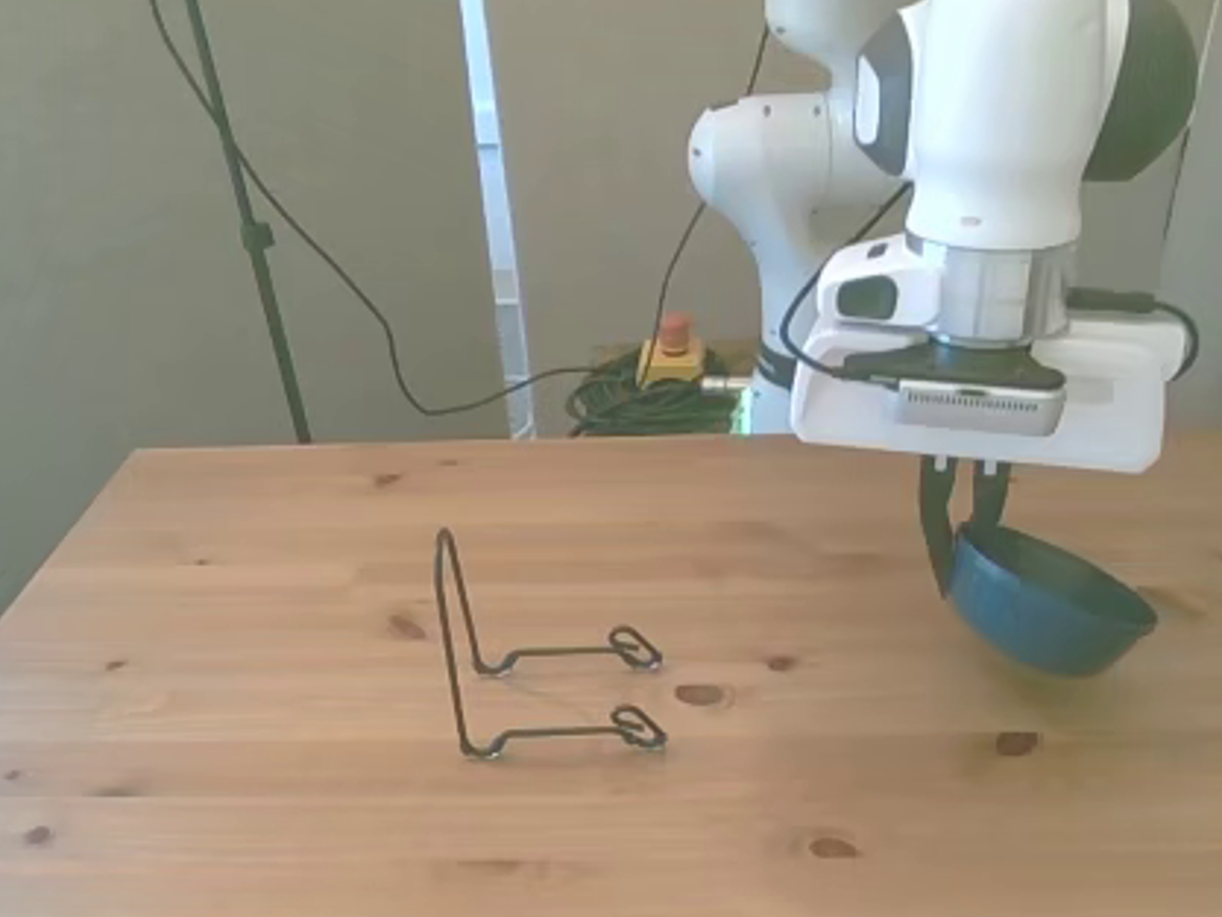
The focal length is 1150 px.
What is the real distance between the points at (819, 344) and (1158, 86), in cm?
21.7
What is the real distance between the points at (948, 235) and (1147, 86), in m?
0.146
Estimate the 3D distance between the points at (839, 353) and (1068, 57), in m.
0.181
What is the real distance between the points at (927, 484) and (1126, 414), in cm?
11.2
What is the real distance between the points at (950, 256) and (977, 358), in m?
0.059
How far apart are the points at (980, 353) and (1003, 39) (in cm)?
15.2
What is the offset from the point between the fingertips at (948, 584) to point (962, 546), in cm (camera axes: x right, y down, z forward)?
0.1, -2.4, -2.7
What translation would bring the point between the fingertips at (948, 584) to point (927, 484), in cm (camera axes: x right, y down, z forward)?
-2.2, -5.9, -4.0
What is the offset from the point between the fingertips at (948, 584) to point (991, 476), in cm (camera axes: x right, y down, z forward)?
1.0, -6.4, -5.4
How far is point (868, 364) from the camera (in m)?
0.627
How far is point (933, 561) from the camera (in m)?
0.679
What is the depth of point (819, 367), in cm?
63.0
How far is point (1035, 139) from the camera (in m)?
0.525
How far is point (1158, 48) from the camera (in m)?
0.593
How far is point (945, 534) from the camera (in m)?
0.668
